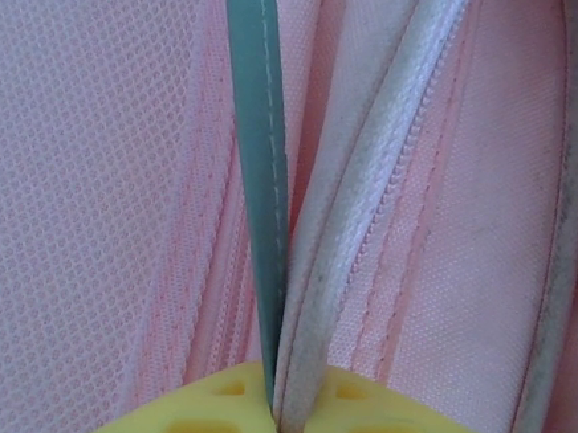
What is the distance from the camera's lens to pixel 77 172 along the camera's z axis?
4.50 inches

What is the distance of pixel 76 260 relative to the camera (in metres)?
0.110

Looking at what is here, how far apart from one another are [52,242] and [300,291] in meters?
0.065

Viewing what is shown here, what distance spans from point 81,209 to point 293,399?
0.068m

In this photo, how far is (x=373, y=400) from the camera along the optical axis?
7.5 centimetres

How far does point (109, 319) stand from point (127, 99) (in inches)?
1.97

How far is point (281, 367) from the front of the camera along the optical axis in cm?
7.2

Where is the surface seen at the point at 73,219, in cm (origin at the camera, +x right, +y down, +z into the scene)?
(-4.7, 0.1, 11.2)

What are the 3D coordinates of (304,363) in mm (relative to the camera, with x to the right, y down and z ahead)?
(2, 20, 71)

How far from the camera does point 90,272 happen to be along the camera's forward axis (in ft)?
0.362

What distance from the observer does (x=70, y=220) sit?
112 millimetres

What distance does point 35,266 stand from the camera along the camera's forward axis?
0.109m

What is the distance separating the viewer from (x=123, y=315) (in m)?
0.109
